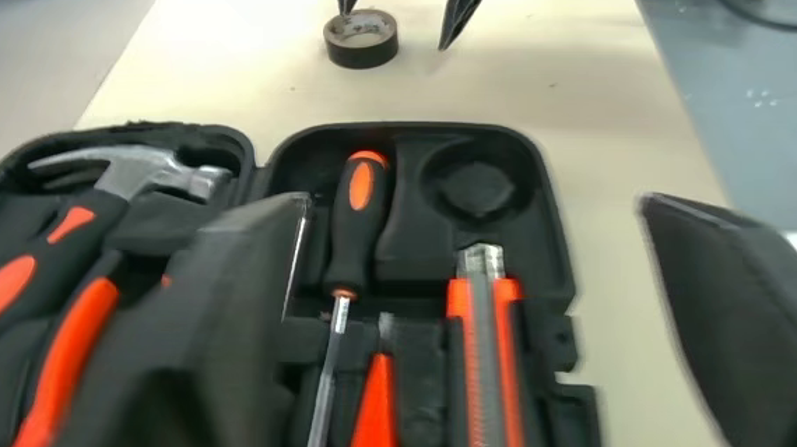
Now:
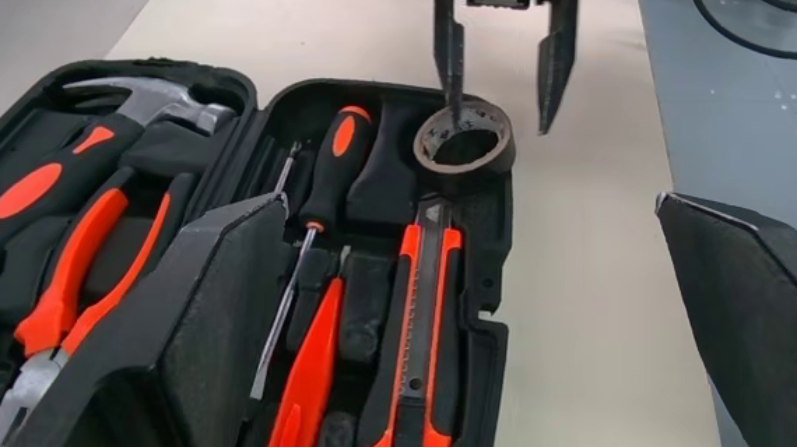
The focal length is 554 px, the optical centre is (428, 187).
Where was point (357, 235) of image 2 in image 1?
[394, 299]
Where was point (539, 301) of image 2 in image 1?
[610, 348]
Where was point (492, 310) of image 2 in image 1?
[572, 371]
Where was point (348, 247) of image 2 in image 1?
[387, 315]
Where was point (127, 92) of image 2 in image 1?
[105, 164]
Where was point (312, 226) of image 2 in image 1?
[340, 295]
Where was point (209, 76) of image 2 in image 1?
[196, 135]
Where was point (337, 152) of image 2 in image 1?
[356, 205]
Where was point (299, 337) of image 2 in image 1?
[347, 433]
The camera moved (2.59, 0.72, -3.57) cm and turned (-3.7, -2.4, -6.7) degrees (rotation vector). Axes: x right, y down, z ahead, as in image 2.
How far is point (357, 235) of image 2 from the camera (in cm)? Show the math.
In image 1: (394, 299)
Lens distortion: small
Corrected for the turn = (394, 299) rotated by (3.7, 2.4, 6.7) degrees = (407, 259)
Disparity in x = 407 − 357 = 50 px
Pixels from centre = 407 − 428 = -21 px
Depth = (focal length × move right − pixels from centre × move ahead) ÷ disparity = (554 × 2.59 − (-21) × (-3.57)) ÷ 50 = (1434.86 − 74.97) ÷ 50 = 1359.89 ÷ 50 = 27.2 cm
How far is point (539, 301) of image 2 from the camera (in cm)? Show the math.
In image 1: (610, 348)
Lens distortion: small
Corrected for the turn = (610, 348) rotated by (3.7, 2.4, 6.7) degrees = (615, 333)
Disparity in x = 615 − 539 = 76 px
Pixels from centre = 615 − 428 = 187 px
Depth = (focal length × move right − pixels from centre × move ahead) ÷ disparity = (554 × 2.59 − 187 × (-3.57)) ÷ 76 = (1434.86 − (-667.59)) ÷ 76 = 2102.45 ÷ 76 = 27.7 cm
